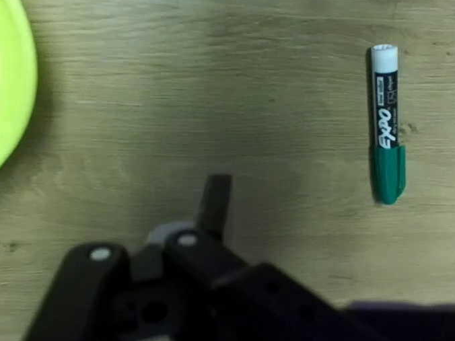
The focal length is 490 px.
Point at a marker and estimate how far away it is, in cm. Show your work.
Pixel: (390, 179)
Opposite edges: (385, 44), (390, 203)
Apparent size = √((390 - 385)² + (203 - 44)²) = 159 px
True size ≈ 12.2 cm
Depth = focal length × true size / apparent size = 490 × 12.2 / 159 = 37.6 cm
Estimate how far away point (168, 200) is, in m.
0.360
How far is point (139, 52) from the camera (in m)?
0.321
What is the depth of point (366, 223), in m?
0.408
